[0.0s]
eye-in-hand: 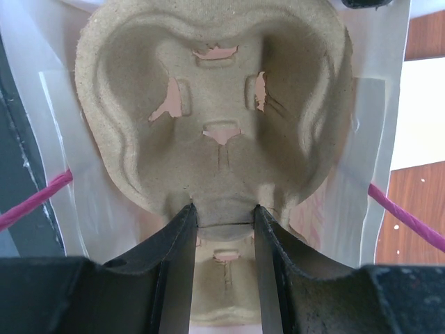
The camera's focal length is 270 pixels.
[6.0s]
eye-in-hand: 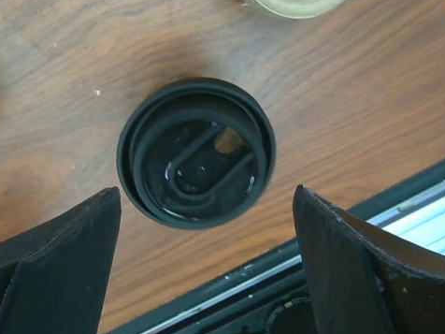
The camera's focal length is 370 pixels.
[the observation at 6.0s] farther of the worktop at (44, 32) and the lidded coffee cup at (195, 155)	the worktop
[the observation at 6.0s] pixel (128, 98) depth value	278 millimeters
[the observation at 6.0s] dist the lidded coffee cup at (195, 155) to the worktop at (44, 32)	153 millimeters
